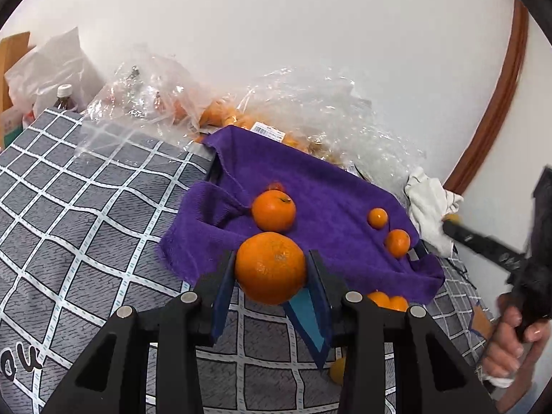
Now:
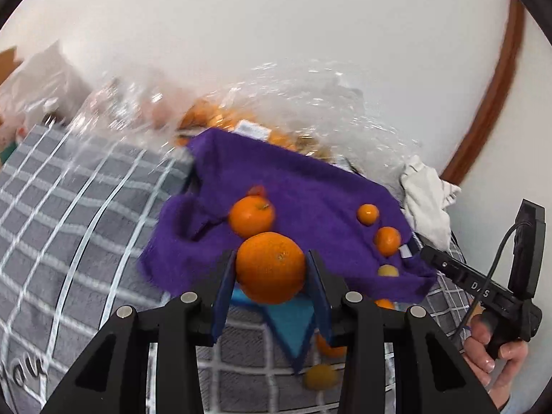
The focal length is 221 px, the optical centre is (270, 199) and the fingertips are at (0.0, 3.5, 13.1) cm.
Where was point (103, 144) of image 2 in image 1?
[119, 132]
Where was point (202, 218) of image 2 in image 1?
[225, 207]
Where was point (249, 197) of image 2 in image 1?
[270, 191]
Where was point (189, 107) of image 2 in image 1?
[207, 105]
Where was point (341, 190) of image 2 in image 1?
[352, 194]
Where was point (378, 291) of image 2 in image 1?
[391, 289]
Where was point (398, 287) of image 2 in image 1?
[408, 286]
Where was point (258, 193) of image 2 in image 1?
[278, 189]
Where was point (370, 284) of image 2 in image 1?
[382, 283]
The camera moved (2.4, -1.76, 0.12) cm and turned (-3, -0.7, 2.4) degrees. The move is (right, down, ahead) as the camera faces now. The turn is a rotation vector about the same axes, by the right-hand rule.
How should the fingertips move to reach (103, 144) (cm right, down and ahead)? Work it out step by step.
In image 1: (119, 132)
Lens distortion: large, but it has little effect on this depth
Corrected for the turn = (119, 132) rotated by (3, 0.7, -2.4) degrees = (118, 126)
Parallax in y = 126 - 144 = -18 px
Pixels from centre = 126 - 199 = -73 px
Depth = (focal length * move down - pixels from centre * move ahead) / parallax = (221 * (-1.76) - (-73) * 0.12) / (-18) = (-388.96 - (-8.76)) / (-18) = -380.2 / (-18) = 21.1 cm
Right of the camera ~ -20.9 cm
Down from the camera ~ -6.9 cm
Offset = (right, down, depth) - fingertips = (-20.9, -6.9, 21.1) - (0.0, 3.5, 13.1) = (-20.9, -10.4, 8.0) cm
Would closing now pinch that exact spot? no
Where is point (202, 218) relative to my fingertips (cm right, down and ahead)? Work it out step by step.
In image 1: (225, 207)
Lens distortion: too large to triangulate
Depth ~ 19.7 cm
Right of the camera ~ -6.3 cm
Down from the camera ~ 1.7 cm
Offset = (right, down, depth) - fingertips = (-6.3, 1.7, 19.7) - (0.0, 3.5, 13.1) = (-6.3, -1.8, 6.6) cm
Would closing now pinch that exact spot? no
